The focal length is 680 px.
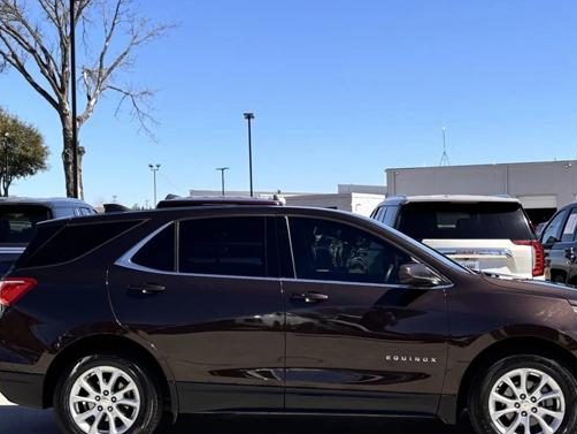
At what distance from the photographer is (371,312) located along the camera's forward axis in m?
4.76

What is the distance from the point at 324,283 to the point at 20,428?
2.97 meters

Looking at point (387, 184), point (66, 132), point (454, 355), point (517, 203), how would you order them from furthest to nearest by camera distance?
point (387, 184) > point (66, 132) > point (517, 203) > point (454, 355)

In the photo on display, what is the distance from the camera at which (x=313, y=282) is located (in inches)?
192

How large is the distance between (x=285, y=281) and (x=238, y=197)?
10.5 feet

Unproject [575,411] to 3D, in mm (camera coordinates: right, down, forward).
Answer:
(2002, 1356, 4675)

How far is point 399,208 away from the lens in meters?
8.00

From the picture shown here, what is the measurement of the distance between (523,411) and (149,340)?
8.83 ft

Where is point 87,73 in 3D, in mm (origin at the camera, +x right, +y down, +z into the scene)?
(-7443, -5328, 25691)

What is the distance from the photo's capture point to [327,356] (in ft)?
15.7

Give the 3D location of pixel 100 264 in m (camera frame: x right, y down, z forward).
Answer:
(-1.39, 0.35, 5.09)

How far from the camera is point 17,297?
5.10 metres

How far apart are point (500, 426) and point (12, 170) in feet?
153

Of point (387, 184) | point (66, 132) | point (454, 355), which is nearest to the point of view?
point (454, 355)

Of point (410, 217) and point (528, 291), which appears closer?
point (528, 291)

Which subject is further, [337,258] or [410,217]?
[410,217]

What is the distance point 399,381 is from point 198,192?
58.1 metres

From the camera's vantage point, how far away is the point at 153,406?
4925mm

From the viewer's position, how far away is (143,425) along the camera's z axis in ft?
16.1

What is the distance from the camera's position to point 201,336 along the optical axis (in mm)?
4871

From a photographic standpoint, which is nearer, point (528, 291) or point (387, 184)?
point (528, 291)

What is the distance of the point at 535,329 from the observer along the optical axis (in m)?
4.67

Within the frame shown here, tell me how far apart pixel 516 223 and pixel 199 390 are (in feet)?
14.8
